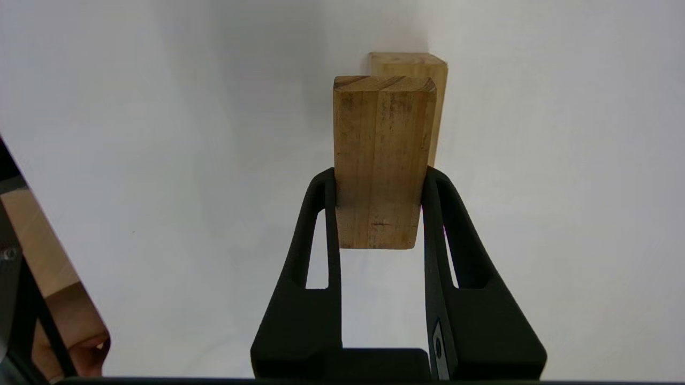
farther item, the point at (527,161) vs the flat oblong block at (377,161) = The point at (527,161).
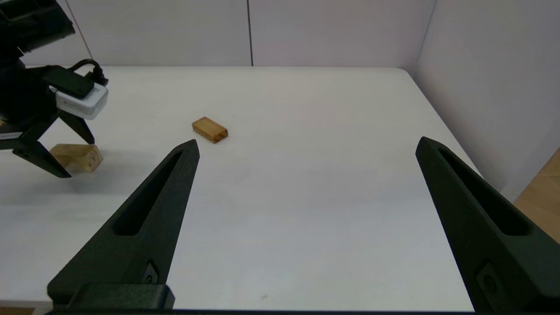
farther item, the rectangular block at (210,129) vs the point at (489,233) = The rectangular block at (210,129).
